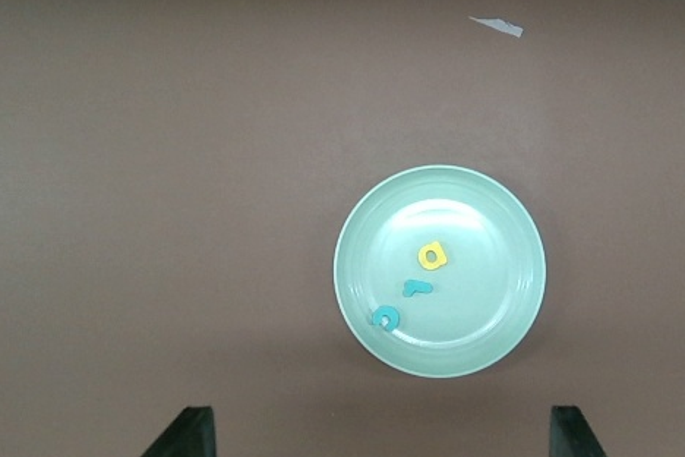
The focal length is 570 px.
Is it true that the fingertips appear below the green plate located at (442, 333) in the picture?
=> Yes.
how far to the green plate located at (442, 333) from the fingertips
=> Roughly 384 mm.
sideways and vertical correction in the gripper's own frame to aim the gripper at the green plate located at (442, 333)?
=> Right 31 mm; down 94 mm.
